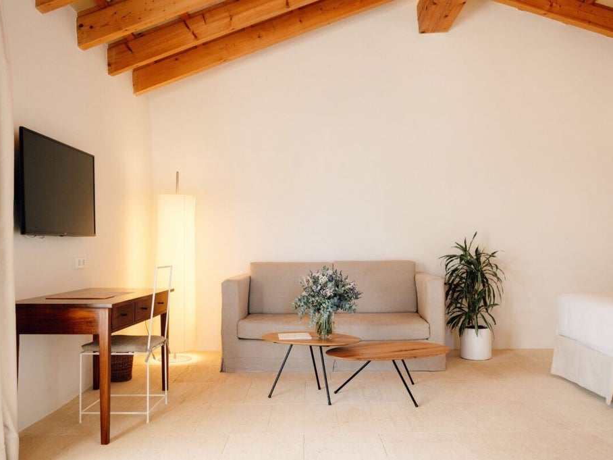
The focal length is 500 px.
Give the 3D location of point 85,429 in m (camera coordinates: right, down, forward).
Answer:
(-1.36, 1.23, 3.09)

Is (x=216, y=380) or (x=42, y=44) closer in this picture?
(x=42, y=44)

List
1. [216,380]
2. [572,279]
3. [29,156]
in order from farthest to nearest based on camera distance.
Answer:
1. [572,279]
2. [216,380]
3. [29,156]

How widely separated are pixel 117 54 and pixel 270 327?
275 centimetres

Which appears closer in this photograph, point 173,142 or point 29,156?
point 29,156

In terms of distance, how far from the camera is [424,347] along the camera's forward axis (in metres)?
3.54

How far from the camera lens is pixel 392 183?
5323 millimetres

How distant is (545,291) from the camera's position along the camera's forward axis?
524 cm

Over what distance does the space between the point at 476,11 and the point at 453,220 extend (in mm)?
2285

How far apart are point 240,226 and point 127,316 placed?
2302mm

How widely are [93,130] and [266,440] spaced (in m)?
2.84

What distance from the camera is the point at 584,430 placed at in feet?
9.64

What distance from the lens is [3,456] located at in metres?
2.44

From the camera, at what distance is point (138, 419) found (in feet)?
10.7

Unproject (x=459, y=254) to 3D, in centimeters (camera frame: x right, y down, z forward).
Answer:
(160, 26, 517)

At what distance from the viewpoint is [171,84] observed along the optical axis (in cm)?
539

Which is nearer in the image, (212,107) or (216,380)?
(216,380)

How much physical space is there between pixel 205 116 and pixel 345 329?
2.74m

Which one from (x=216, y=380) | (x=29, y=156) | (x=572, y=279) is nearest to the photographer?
(x=29, y=156)

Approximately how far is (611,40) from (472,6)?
1.53m

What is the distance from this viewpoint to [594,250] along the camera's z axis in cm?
525

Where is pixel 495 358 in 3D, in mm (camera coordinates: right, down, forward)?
(1818, 1235, 4771)

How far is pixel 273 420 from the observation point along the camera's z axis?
10.5ft
